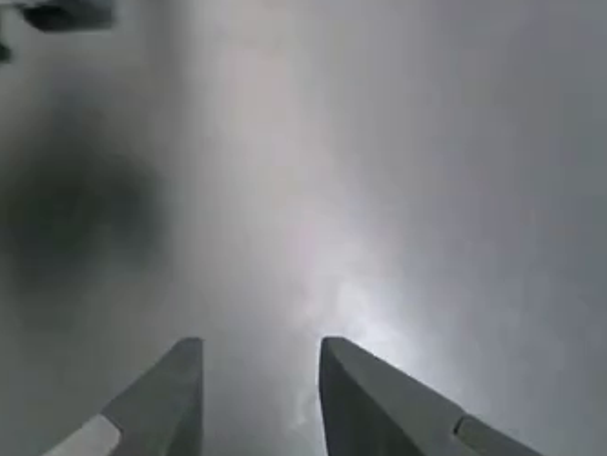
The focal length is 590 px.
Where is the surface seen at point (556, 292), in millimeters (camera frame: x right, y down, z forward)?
(100, 27, 257)

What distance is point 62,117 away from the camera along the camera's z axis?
275 millimetres

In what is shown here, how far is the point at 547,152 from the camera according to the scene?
11.10 inches

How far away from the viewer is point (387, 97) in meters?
0.289

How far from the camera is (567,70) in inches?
11.81

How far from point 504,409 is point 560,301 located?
51mm

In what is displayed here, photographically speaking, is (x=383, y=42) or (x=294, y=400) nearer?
(x=294, y=400)

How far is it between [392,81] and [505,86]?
0.167 ft

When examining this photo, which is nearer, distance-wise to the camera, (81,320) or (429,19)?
(81,320)

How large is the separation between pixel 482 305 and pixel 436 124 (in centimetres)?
8.5

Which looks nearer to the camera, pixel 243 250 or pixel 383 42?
pixel 243 250

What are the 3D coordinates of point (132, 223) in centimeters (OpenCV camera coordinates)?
(-7.6, -0.2, 25.6)

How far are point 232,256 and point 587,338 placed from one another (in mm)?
144

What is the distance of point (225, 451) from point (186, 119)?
15.0cm

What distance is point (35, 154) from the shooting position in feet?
0.872

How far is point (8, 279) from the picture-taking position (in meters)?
0.241

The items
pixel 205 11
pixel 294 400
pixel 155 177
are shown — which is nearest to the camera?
pixel 294 400

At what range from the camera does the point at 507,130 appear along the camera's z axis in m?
0.285

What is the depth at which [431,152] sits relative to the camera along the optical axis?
0.914ft

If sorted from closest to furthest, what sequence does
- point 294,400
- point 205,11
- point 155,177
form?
point 294,400 → point 155,177 → point 205,11

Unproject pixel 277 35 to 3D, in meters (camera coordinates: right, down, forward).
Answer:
(-0.014, -0.095, 0.300)

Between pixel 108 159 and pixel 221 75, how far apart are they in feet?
0.225

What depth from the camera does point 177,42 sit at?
29.5cm
